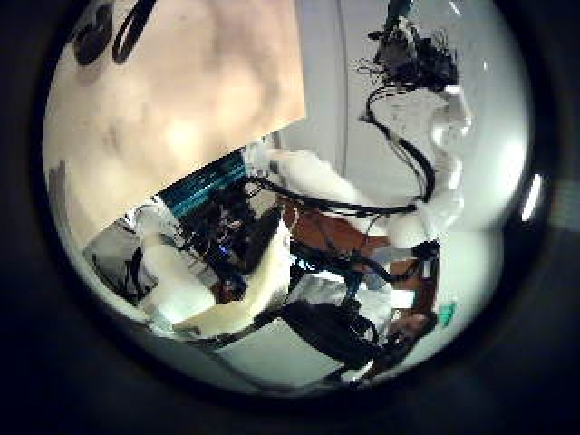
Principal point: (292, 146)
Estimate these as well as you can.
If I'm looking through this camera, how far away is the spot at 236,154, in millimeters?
about 490 mm
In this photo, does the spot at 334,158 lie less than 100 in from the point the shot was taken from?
yep
